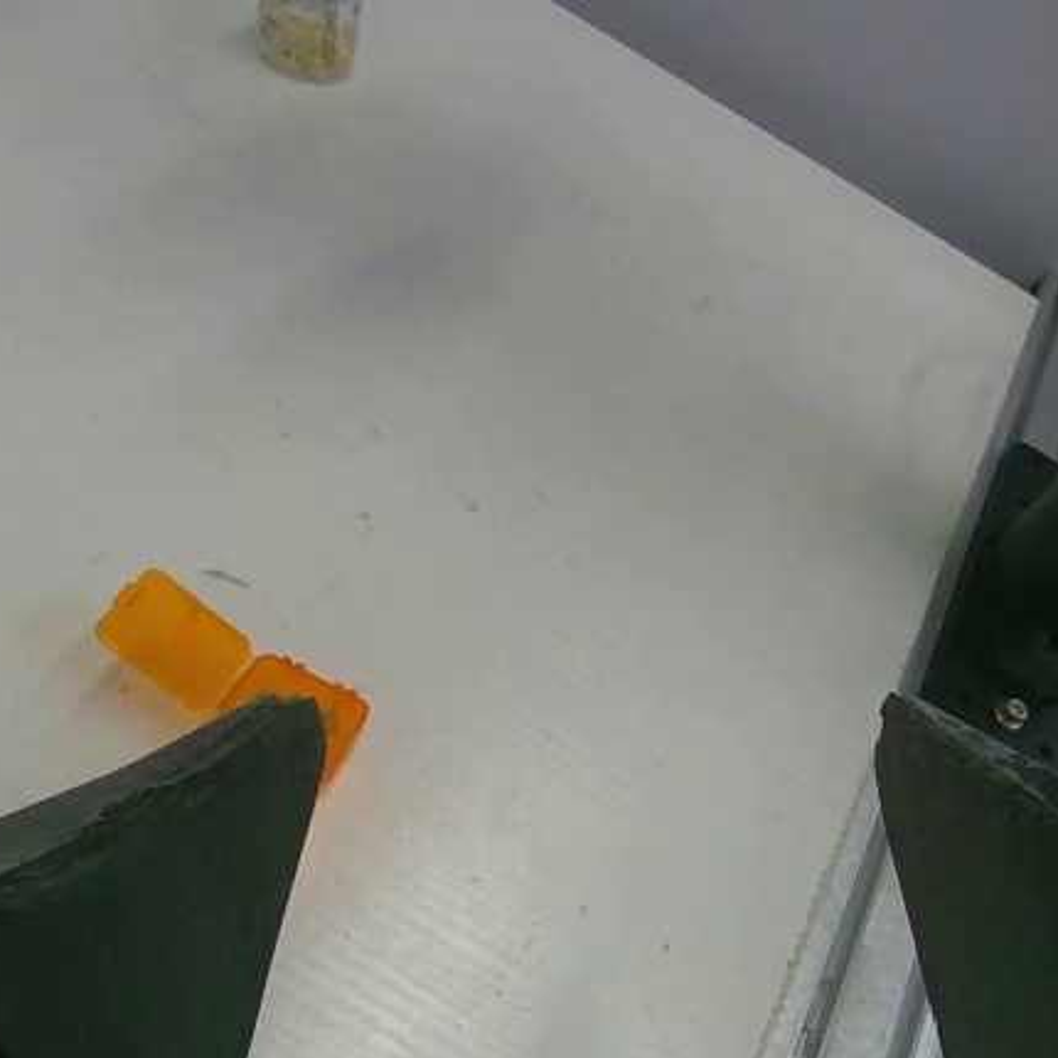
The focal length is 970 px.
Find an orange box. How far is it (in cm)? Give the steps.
Location: (161, 628)
Edge pixels: (119, 597), (230, 680)
Size in pixels = sqrt((230 - 119)^2 + (680 - 597)^2) = 139 px
Physical size ≈ 3.9 cm
Depth = focal length * physical size / size in pixels = 970 * 3.9 / 139 = 27.2 cm
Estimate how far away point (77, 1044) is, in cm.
8.3
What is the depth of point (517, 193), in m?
0.505
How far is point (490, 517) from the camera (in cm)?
38.2
